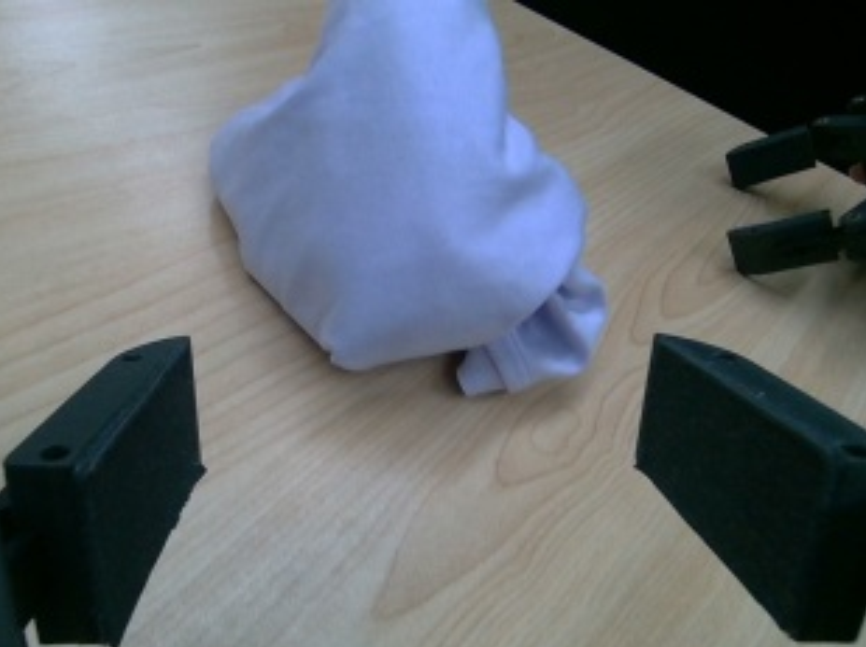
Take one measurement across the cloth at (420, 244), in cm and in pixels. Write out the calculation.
Real size ≈ 12.2 cm
Endpoints: (320, 44), (493, 390)
Apparent size = sqrt((493 - 320)^2 + (390 - 44)^2) = 387 px
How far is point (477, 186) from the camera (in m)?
0.161
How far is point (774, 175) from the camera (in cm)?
34.2
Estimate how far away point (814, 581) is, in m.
0.067
